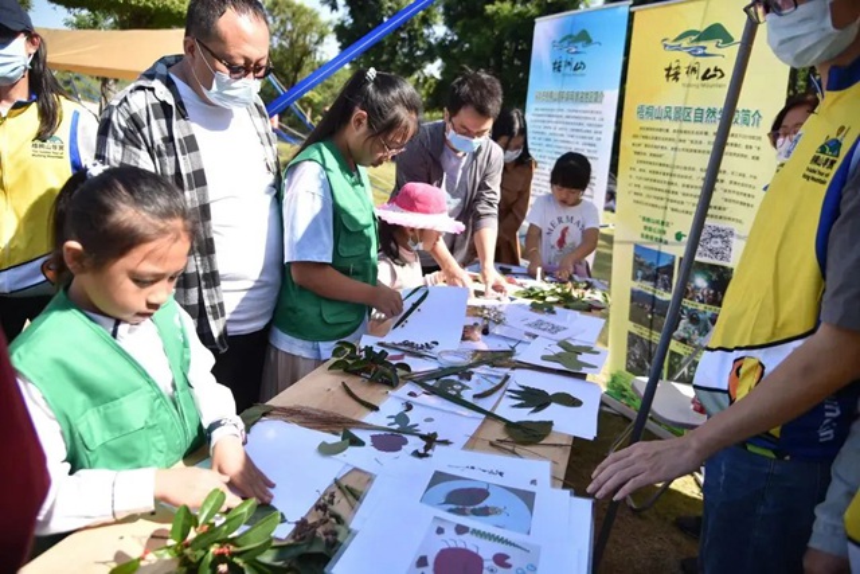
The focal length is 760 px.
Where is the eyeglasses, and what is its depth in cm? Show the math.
Position in the image: (238, 69)
Edge pixels: (195, 41), (266, 75)
Apparent span = √((266 - 195)² + (75 - 41)²) = 79 px
Physical span ≈ 19.7 cm
Distance = focal length · physical span / apparent span = 760 · 19.7 / 79 = 189.5 cm
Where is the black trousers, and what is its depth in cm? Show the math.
Position in the image: (242, 366)
Edge pixels: (237, 412), (249, 334)
Apparent span = √((249 - 237)² + (412 - 334)²) = 79 px
Physical span ≈ 21.7 cm
Distance = focal length · physical span / apparent span = 760 · 21.7 / 79 = 208.8 cm
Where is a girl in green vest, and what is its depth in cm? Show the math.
Position in the image: (124, 363)
Edge pixels: (102, 167), (140, 511)
Apparent span = √((140 - 102)² + (511 - 167)²) = 346 px
Physical span ≈ 61.1 cm
Distance = focal length · physical span / apparent span = 760 · 61.1 / 346 = 134.2 cm
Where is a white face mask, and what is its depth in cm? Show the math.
Position in the image: (229, 89)
Edge pixels: (191, 70), (253, 100)
Apparent span = √((253 - 191)² + (100 - 70)²) = 69 px
Physical span ≈ 17.2 cm
Distance = focal length · physical span / apparent span = 760 · 17.2 / 69 = 189.4 cm
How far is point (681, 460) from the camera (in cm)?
137.4
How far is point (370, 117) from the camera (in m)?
1.908
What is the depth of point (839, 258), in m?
1.270
